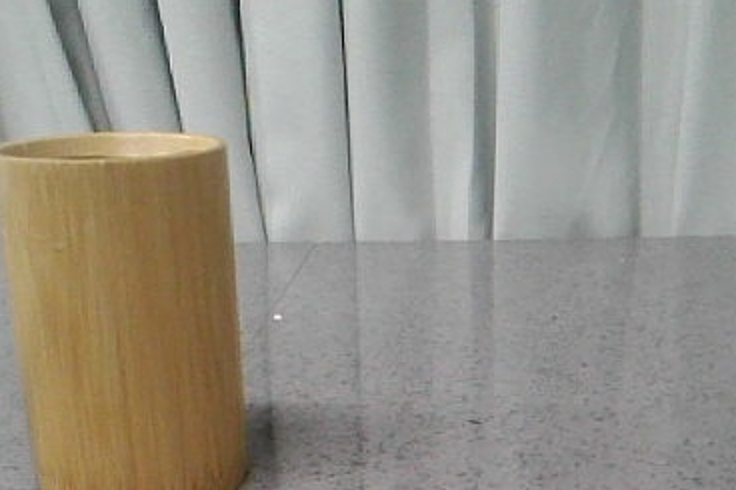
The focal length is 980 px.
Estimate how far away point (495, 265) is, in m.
0.692
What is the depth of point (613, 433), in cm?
41.6
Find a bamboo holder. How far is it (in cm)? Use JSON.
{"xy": [113, 219], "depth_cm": 31.7}
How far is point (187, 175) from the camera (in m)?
0.326
